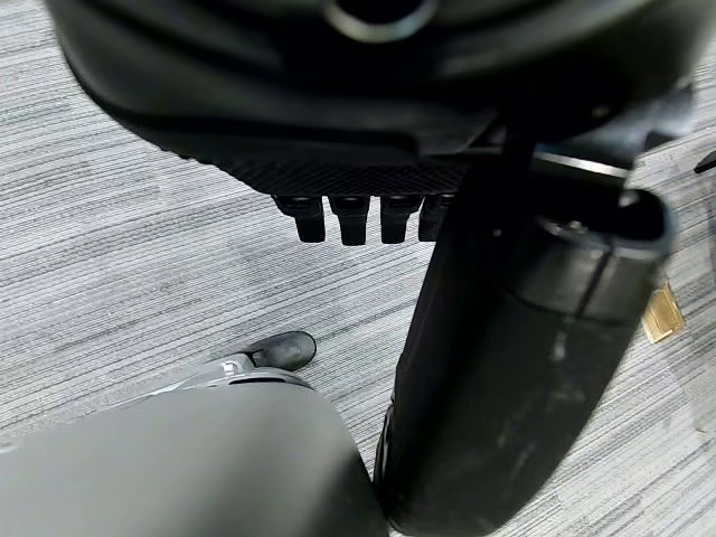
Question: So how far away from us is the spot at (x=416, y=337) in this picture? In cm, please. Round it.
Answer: 6 cm.

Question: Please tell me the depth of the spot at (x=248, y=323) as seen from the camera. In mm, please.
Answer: 579 mm.

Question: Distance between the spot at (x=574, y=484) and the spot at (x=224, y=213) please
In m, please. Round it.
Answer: 0.85 m.

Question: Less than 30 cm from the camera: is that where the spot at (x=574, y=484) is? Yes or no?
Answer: No.

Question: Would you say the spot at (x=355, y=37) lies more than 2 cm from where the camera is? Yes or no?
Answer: Yes.

